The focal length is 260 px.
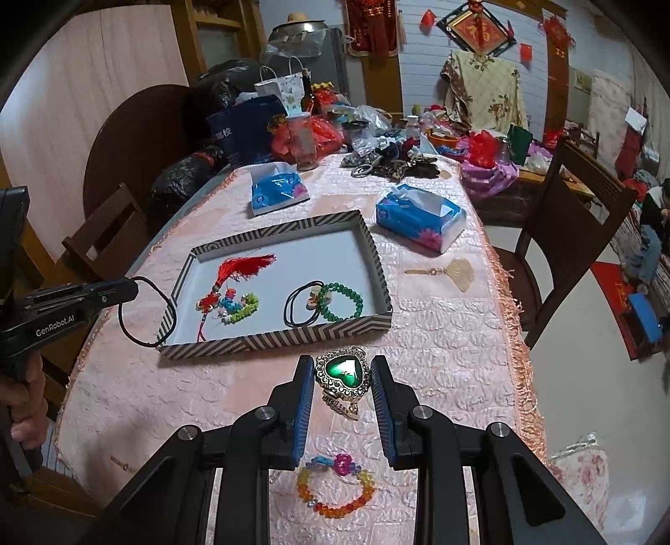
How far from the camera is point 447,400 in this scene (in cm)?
24.1

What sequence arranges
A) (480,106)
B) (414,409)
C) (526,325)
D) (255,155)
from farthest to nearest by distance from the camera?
1. (480,106)
2. (255,155)
3. (526,325)
4. (414,409)

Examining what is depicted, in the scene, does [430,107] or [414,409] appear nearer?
[414,409]

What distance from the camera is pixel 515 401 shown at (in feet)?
0.722

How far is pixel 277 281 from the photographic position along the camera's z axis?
393 millimetres

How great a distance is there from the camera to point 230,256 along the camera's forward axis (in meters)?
0.459

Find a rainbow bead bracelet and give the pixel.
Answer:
(335, 486)

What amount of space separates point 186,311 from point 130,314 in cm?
17.3

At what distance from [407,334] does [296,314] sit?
14.8cm

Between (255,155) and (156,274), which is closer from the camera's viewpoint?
(156,274)

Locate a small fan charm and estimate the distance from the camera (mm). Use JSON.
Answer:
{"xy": [447, 268], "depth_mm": 360}

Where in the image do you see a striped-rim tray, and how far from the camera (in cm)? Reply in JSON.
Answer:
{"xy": [277, 338], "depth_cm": 29.5}

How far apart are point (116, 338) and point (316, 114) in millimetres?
940

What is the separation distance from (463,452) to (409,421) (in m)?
0.022

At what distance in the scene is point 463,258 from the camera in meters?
0.367

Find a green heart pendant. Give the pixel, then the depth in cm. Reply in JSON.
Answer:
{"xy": [343, 369], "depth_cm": 12.5}

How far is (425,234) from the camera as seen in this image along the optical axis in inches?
14.93

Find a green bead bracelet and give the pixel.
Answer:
(341, 302)

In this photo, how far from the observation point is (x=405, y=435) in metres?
0.072

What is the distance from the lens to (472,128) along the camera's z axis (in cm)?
198.1

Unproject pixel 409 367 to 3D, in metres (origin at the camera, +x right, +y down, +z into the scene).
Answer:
(0.081, 0.078, 0.275)

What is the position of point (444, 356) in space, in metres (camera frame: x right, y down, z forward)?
(0.124, 0.068, 0.275)
